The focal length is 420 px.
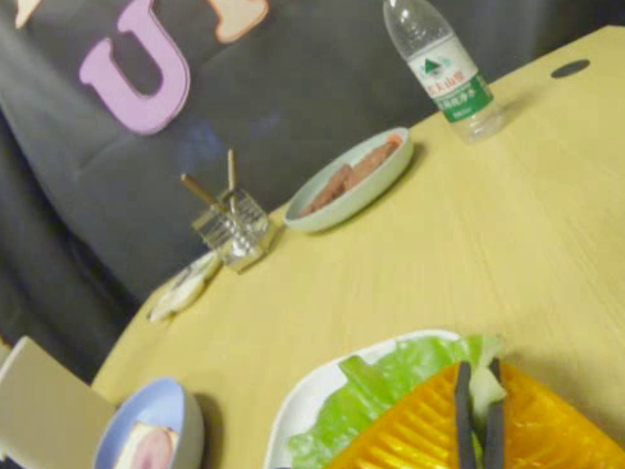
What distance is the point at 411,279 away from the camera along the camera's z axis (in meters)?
0.312

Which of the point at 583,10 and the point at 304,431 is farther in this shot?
the point at 583,10

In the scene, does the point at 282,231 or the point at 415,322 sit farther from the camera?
the point at 282,231

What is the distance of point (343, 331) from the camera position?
31.7cm

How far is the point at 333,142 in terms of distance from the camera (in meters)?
0.870

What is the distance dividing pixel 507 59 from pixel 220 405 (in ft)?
2.544

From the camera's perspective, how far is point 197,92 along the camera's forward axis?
2.877 feet

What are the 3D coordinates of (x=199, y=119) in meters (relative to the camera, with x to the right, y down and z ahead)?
(-0.277, -0.280, 0.909)

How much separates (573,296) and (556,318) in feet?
0.056

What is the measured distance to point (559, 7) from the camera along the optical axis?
0.553 meters

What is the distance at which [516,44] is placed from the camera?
637 millimetres

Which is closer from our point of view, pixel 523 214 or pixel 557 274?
pixel 557 274

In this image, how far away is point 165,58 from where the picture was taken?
0.855 meters

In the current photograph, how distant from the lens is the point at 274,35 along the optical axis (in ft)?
2.541

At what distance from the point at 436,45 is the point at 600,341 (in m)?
0.388

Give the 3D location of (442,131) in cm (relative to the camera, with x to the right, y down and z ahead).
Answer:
(18.0, -17.0, 56.3)

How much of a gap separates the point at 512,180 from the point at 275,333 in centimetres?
27.1

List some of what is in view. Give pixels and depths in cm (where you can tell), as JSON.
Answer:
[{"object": "white tray", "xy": [304, 408], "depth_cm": 25.3}, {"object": "water bottle", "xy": [438, 62]}, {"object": "beige toaster", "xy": [41, 417]}, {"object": "leafy greens", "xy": [381, 391]}, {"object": "blue plate", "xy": [181, 447], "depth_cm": 26.7}]
